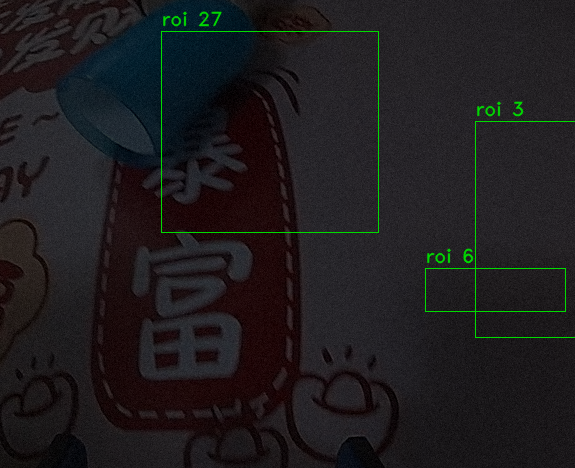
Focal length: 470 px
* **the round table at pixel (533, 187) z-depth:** 225 millimeters
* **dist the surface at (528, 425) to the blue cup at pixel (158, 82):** 221 millimeters
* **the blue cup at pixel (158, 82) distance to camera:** 213 millimeters
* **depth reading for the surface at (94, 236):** 224 millimeters
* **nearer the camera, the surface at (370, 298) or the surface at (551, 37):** The surface at (370, 298)
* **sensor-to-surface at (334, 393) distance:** 172 millimeters
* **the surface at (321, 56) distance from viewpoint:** 293 millimeters
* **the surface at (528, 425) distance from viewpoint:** 159 millimeters
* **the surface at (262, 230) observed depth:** 217 millimeters
